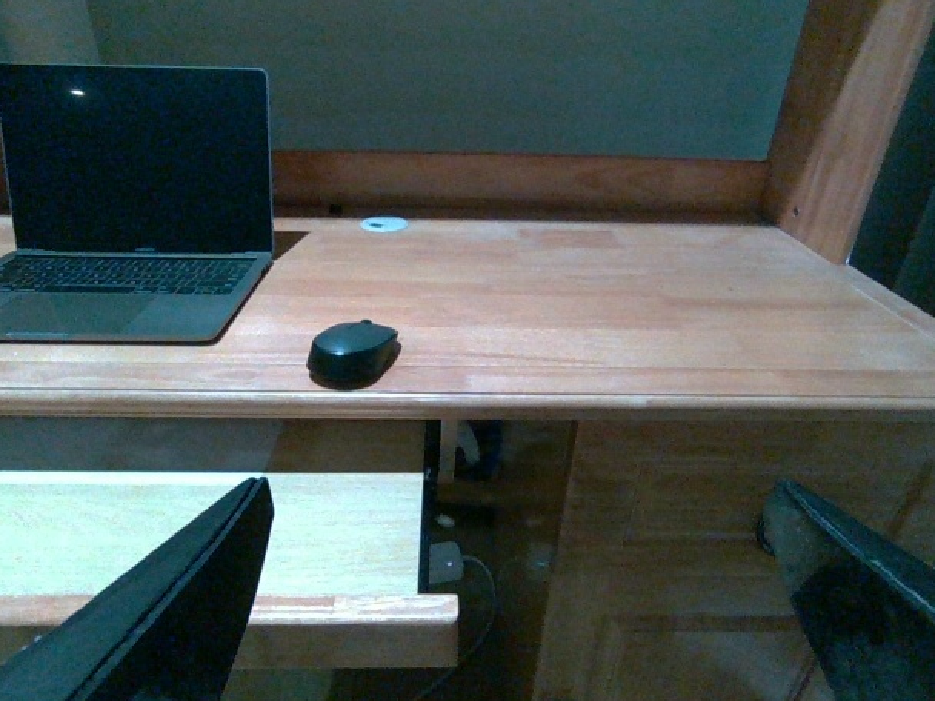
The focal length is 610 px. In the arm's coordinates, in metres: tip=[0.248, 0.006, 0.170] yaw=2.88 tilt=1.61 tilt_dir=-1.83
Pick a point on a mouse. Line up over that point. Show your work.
Mouse: at (352, 352)
Where the gripper would land: below the image
Error right in the image ≈ -0.091 m
Error up in the image ≈ 0.333 m
Image right, in the arm's axes = (cos(yaw), sin(yaw)) = (cos(2.88), sin(2.88)) = (-0.966, 0.259)
Image up, in the arm's axes = (-sin(yaw), cos(yaw)) = (-0.259, -0.966)
Move = error right * image right + error up * image up = -0.091 * (-0.966, 0.259) + 0.333 * (-0.259, -0.966) = (0.002, -0.345) m
Goal = tip + move = (0.248, 0.006) + (0.002, -0.345) = (0.250, -0.339) m
Distance to move = sqrt(0.002^2 + (-0.345)^2) = 0.345 m
Lined up before moving (within 0.02 m)? 0.345 >= 0.02, so no
